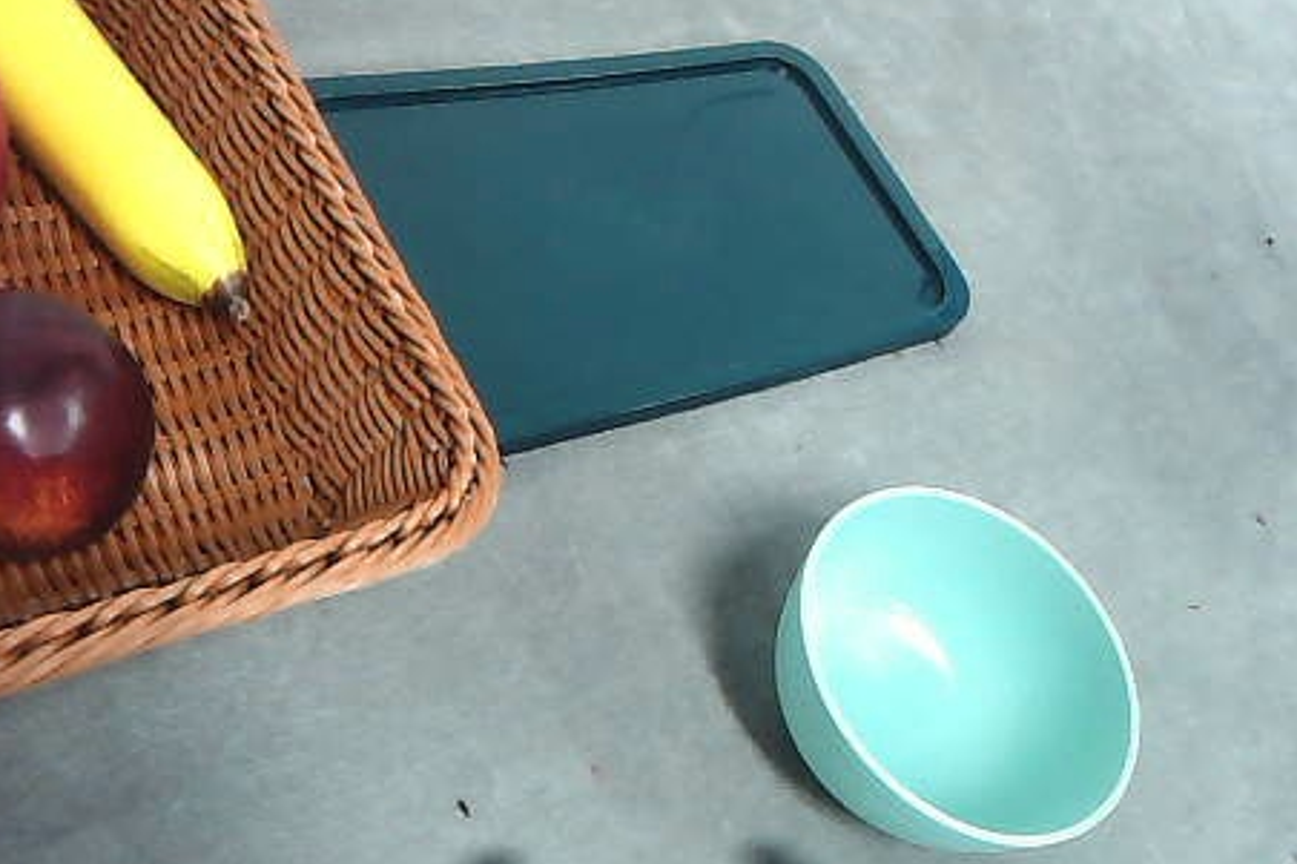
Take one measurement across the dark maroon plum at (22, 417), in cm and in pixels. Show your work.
Real size ≈ 6.6 cm
Edges: (22, 291), (22, 561)
Size in the image = 561 - 291 = 270 px
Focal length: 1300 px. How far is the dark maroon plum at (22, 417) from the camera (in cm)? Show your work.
Depth = focal length × real size / size in the image = 1300 × 6.6 / 270 = 31.8 cm
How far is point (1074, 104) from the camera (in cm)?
68.3
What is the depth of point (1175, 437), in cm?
58.3
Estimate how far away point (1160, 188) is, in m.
0.678
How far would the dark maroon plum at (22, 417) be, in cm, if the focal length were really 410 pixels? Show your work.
Depth = focal length × real size / size in the image = 410 × 6.6 / 270 = 10.0 cm
